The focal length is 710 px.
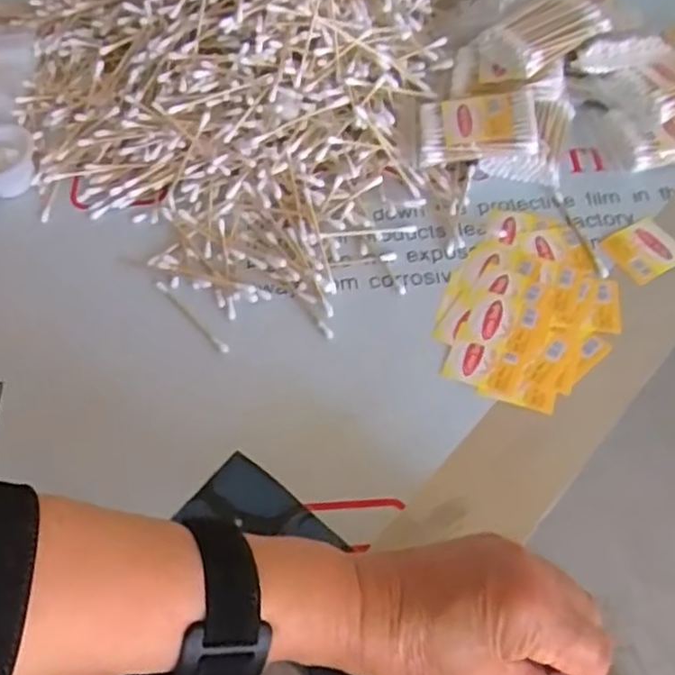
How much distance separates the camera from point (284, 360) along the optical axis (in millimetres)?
426

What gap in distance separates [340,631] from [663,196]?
1.183 feet

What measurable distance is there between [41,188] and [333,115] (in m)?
0.215

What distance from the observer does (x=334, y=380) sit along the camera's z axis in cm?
41.8

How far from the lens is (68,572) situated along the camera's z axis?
0.777 ft

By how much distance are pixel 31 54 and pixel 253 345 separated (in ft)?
1.091

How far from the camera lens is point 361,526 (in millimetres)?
374

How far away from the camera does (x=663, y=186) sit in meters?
0.484

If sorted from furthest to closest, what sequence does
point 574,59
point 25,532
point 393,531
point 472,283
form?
1. point 574,59
2. point 472,283
3. point 393,531
4. point 25,532

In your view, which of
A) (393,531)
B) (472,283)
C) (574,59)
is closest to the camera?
(393,531)

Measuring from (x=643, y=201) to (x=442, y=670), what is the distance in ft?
1.097

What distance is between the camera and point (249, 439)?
0.401 metres

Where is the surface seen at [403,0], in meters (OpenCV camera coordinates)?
(0.047, -0.240, 0.505)

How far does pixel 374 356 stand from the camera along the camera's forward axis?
0.424 meters

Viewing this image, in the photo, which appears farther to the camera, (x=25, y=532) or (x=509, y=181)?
(x=509, y=181)

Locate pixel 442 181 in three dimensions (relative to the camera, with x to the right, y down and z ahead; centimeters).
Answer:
(7.1, -10.7, 48.7)

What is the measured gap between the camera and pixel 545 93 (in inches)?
19.18

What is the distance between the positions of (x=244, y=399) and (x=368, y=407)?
72mm

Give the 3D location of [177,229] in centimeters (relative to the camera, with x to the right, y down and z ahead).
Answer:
(-10.7, -7.2, 47.1)

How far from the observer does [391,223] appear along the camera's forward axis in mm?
474

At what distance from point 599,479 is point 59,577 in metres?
0.730

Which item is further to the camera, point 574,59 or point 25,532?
point 574,59

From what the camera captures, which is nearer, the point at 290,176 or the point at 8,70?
the point at 290,176
